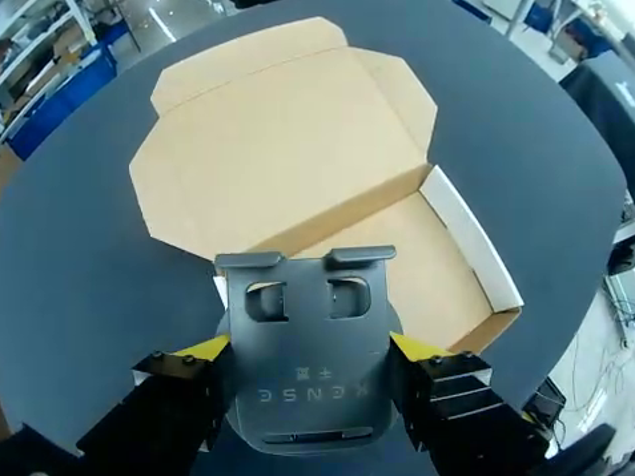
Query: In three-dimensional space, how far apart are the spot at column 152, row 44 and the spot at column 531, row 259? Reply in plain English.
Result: Estimated: 2517 millimetres.
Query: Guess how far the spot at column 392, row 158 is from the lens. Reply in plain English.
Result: Its depth is about 223 millimetres.
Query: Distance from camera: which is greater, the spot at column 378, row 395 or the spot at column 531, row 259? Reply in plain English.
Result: Farther: the spot at column 531, row 259
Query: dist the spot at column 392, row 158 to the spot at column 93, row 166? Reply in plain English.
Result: ~363 millimetres
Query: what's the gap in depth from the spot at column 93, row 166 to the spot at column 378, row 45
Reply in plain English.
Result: My estimate is 64 millimetres.
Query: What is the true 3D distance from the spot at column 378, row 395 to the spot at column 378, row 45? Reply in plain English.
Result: It's about 430 millimetres.
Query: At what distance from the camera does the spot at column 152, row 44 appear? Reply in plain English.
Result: Around 1517 millimetres.
